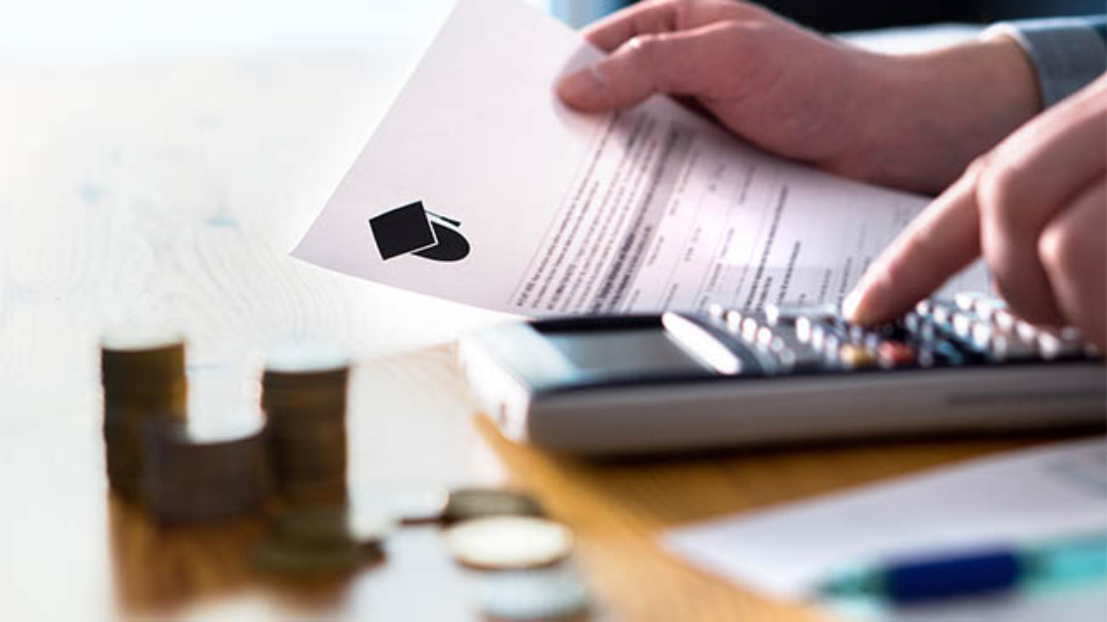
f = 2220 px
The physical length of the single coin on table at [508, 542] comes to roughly 24 millimeters.
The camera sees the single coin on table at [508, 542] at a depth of 428 millimeters.
